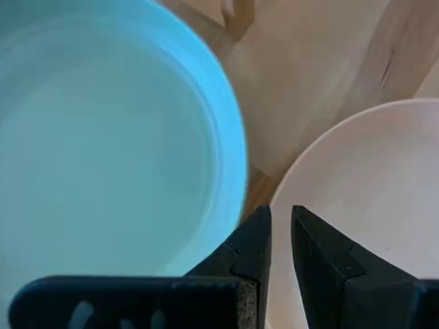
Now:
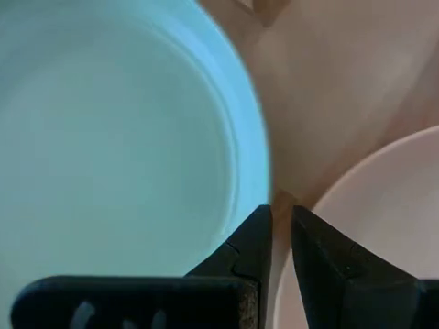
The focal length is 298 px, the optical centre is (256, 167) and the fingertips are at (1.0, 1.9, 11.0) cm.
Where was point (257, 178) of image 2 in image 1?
[237, 163]
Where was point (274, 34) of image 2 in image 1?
[243, 46]
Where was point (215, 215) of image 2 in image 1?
[202, 198]
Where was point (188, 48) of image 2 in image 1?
[177, 59]
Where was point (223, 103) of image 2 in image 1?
[206, 101]
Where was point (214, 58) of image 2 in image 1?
[200, 66]
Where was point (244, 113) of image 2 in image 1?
[224, 108]
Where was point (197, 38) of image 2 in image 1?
[183, 51]
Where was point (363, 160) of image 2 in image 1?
[318, 138]
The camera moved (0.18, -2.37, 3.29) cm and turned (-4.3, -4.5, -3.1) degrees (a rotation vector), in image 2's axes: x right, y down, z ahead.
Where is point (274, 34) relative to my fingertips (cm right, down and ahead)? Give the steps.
In image 1: (243, 46)
Lens distortion: small
With the camera's turn undone = (243, 46) rotated by (4.3, 4.5, 3.1) degrees = (274, 19)
Parallax in y = 19 - 34 = -15 px
Pixels from centre = 19 - 167 = -148 px
Depth = (focal length * move down - pixels from centre * move ahead) / parallax = (298 * (-2.37) - (-148) * 3.29) / (-15) = (-706.26 - (-486.92)) / (-15) = -219.34 / (-15) = 14.6 cm
Right of the camera = (x - centre x) * depth / focal length = (274 - 256) * 14.6 / 298 = 0.9 cm
Down from the camera = (y - centre y) * depth / focal length = (34 - 167) * 14.6 / 298 = -6.5 cm
From the fingertips = (right, down, depth) - fingertips = (0.9, -6.5, 14.6) - (1.0, 1.9, 11.0) = (-0.1, -8.4, 3.6) cm
Is that point where the fingertips would close? no
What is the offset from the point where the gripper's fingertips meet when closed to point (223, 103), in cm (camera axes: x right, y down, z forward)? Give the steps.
In image 1: (206, 101)
Lens distortion: small
With the camera's turn undone = (206, 101) rotated by (4.3, 4.5, 3.1) degrees = (233, 76)
Parallax in y = 76 - 103 = -27 px
Pixels from centre = 76 - 167 = -91 px
Depth = (focal length * move down - pixels from centre * move ahead) / parallax = (298 * (-2.37) - (-91) * 3.29) / (-27) = (-706.26 - (-299.39)) / (-27) = -406.87 / (-27) = 15.1 cm
Right of the camera = (x - centre x) * depth / focal length = (223 - 256) * 15.1 / 298 = -1.7 cm
Down from the camera = (y - centre y) * depth / focal length = (103 - 167) * 15.1 / 298 = -3.2 cm
From the fingertips = (right, down, depth) - fingertips = (-1.7, -3.2, 15.1) - (1.0, 1.9, 11.0) = (-2.7, -5.1, 4.1) cm
Is that point where the fingertips would close? no
